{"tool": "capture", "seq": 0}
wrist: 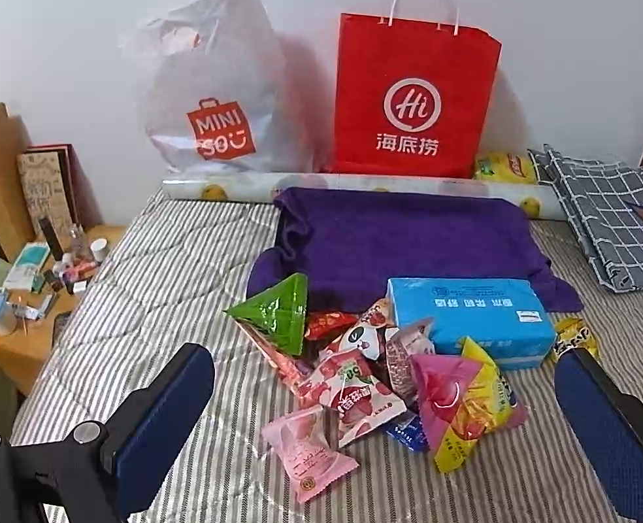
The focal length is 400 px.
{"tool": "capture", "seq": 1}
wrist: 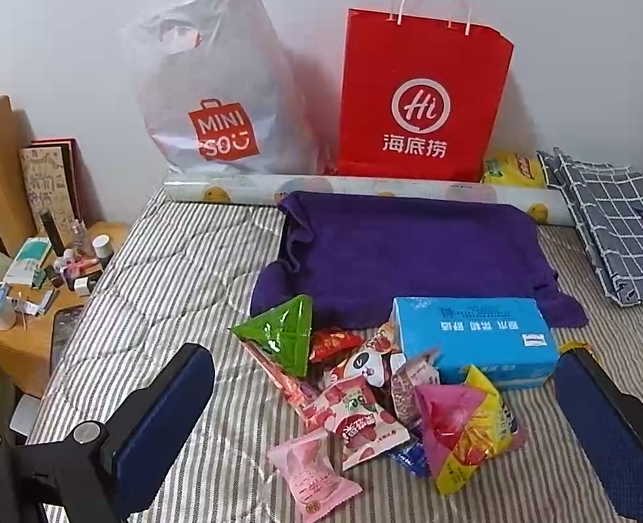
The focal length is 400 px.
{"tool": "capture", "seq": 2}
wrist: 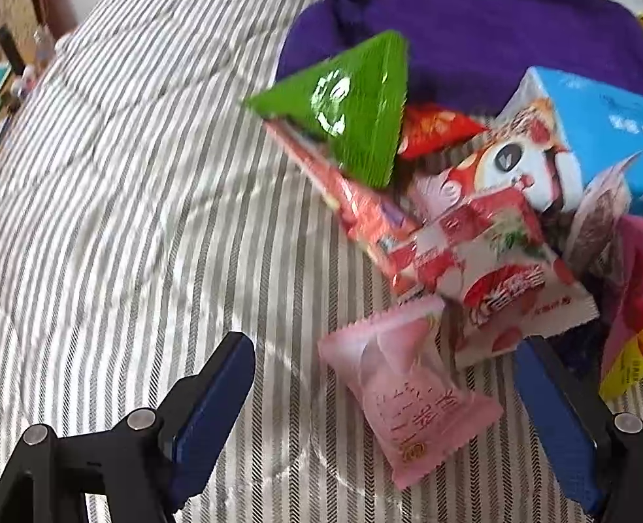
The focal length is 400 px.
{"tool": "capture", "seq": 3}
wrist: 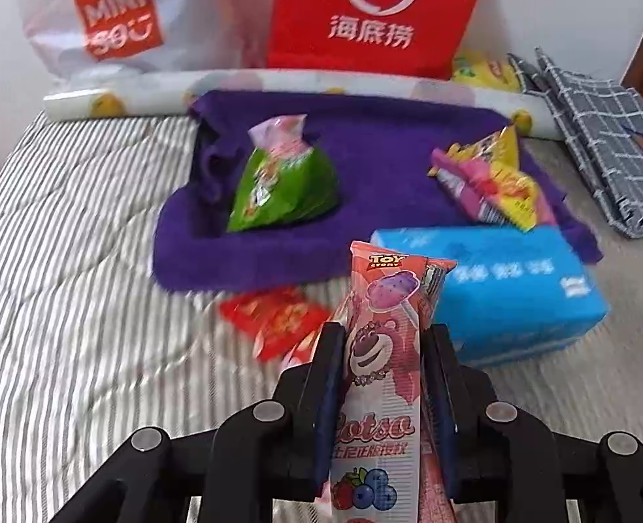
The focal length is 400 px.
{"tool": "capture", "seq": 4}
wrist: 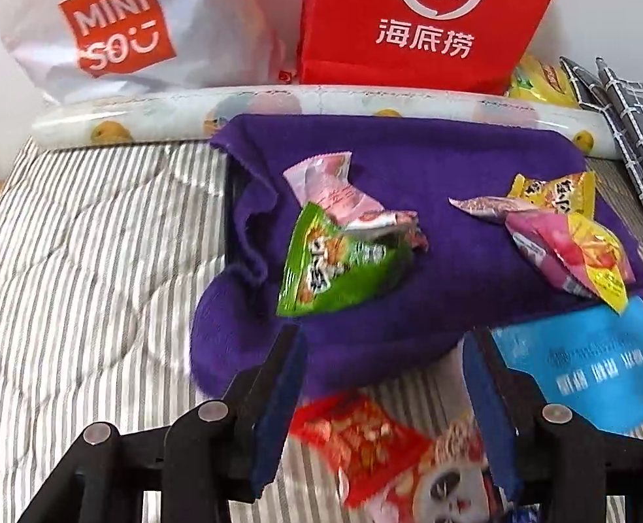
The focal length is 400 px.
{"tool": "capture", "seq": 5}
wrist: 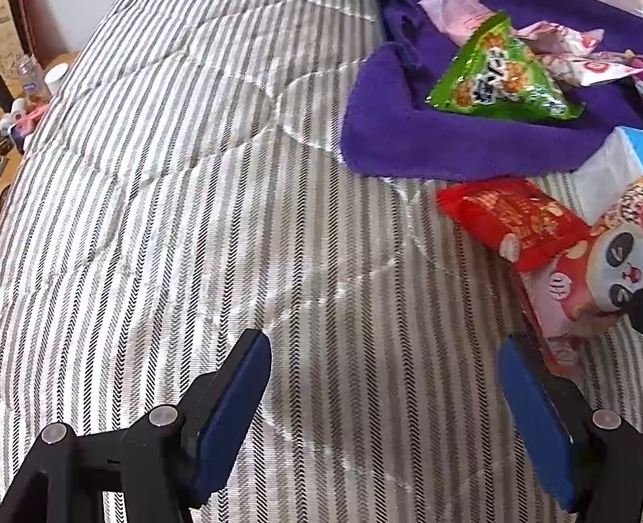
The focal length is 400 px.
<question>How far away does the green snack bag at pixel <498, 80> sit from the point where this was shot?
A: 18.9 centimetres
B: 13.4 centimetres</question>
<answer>A</answer>
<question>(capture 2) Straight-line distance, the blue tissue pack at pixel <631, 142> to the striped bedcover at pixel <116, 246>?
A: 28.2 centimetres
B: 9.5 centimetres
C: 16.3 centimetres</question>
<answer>A</answer>
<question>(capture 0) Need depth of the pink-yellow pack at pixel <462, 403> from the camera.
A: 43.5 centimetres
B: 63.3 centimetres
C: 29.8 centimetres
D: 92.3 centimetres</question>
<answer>C</answer>
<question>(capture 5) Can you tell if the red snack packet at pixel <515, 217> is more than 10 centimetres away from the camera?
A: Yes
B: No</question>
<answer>A</answer>
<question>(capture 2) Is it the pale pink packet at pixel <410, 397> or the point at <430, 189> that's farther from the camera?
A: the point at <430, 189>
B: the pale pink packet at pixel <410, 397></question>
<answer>A</answer>
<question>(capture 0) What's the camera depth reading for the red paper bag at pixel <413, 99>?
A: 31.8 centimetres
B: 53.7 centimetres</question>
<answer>B</answer>
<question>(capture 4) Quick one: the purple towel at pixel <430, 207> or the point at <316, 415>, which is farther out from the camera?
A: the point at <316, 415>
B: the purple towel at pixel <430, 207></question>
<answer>B</answer>
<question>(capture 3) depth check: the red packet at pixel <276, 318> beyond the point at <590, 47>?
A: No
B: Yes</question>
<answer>A</answer>
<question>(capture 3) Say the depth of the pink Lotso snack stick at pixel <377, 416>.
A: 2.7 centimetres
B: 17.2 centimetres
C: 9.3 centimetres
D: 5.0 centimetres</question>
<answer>C</answer>
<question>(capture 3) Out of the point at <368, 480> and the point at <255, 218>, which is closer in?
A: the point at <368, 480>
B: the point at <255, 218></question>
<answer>A</answer>
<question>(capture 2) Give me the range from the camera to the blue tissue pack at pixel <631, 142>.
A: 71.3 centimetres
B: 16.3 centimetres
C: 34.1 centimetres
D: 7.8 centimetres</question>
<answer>B</answer>
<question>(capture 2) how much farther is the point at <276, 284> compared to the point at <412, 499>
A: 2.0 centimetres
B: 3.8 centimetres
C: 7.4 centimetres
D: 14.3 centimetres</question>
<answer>B</answer>
